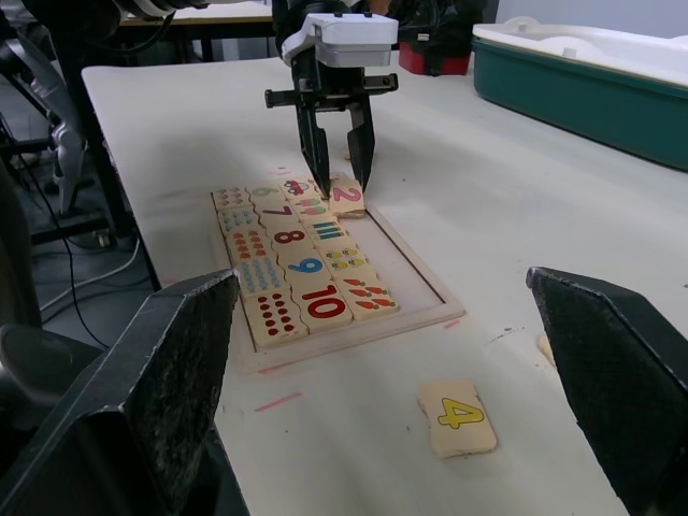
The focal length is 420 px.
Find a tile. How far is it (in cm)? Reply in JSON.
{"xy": [462, 430], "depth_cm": 18.3}
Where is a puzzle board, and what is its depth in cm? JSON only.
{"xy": [412, 298], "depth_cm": 25.4}
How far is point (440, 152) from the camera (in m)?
0.447
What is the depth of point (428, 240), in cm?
30.9
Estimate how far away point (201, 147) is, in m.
0.438
